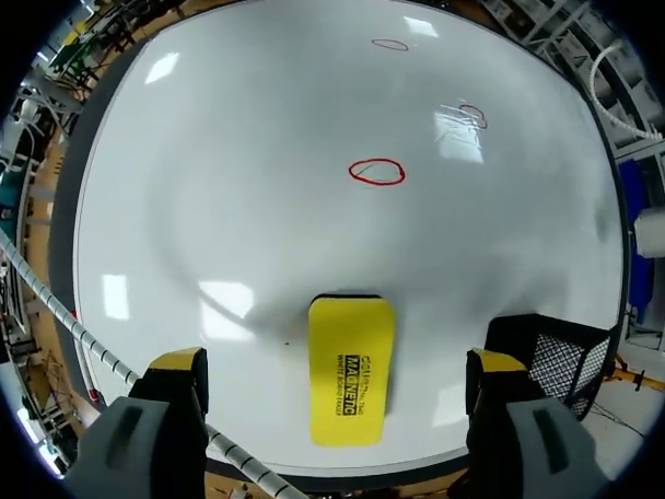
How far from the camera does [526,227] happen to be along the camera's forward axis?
0.507ft

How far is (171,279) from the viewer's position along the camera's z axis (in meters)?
0.148

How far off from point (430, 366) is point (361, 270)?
0.092 metres

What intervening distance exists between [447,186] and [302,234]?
11.4 centimetres

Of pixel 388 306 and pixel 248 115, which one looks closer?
pixel 388 306

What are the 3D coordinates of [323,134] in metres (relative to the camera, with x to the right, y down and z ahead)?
(-0.007, -0.085, 0.155)

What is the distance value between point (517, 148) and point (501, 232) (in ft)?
0.326

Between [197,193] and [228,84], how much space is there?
11.0 cm

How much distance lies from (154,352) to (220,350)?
0.077m

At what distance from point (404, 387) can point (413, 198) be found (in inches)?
5.58

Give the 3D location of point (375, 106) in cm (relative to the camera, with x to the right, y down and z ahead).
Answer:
(3.4, -11.5, 15.8)

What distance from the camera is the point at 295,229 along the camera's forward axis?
152 millimetres

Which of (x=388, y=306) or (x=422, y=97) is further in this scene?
(x=422, y=97)

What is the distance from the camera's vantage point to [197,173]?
0.501 feet

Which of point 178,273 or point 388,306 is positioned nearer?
point 388,306

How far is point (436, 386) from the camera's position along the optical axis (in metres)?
0.147

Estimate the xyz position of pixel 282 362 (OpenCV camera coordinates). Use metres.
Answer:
(-0.036, 0.080, 0.147)

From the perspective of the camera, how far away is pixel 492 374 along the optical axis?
6.9 centimetres

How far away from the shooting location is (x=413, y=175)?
15.5 centimetres

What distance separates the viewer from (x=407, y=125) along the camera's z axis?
157 millimetres

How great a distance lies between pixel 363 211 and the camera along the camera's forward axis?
0.153 metres
